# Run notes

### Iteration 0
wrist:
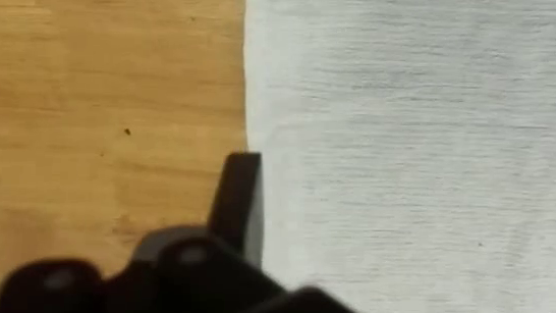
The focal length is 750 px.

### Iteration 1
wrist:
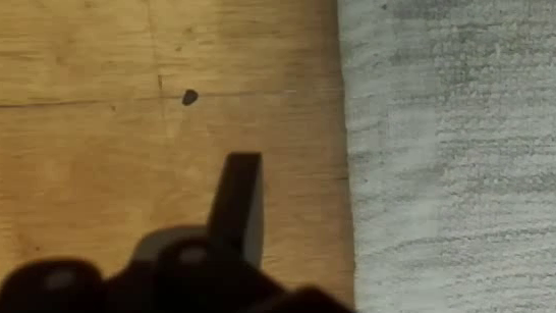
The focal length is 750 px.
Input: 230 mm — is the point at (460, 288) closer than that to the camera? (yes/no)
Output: no
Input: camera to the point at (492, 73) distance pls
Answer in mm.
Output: 254 mm
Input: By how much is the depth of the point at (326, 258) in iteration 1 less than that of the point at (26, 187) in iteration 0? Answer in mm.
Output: 242 mm
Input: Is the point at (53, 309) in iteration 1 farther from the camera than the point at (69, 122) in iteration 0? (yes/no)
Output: no
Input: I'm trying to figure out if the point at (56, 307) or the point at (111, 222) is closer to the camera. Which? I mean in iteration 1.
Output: the point at (56, 307)
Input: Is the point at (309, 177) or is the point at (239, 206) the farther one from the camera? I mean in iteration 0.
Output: the point at (309, 177)
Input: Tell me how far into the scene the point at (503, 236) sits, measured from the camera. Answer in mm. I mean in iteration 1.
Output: 278 mm
